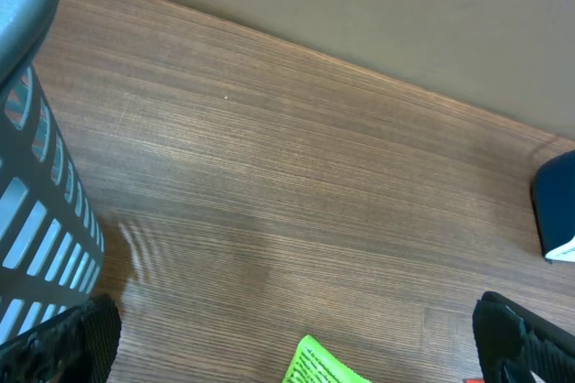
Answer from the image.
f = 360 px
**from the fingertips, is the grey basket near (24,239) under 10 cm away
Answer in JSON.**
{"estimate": false}

